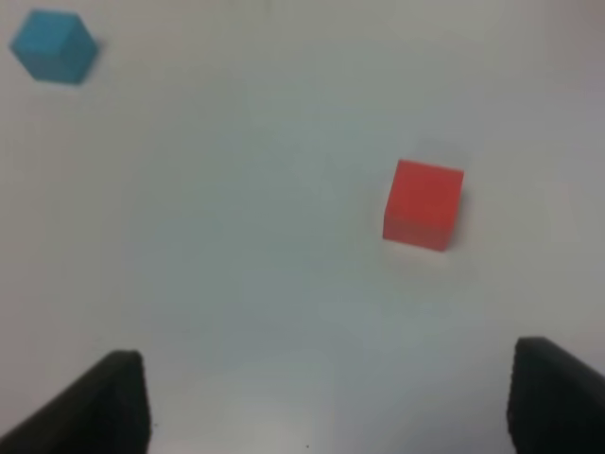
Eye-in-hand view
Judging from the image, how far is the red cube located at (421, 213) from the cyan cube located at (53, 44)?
27.5 centimeters.
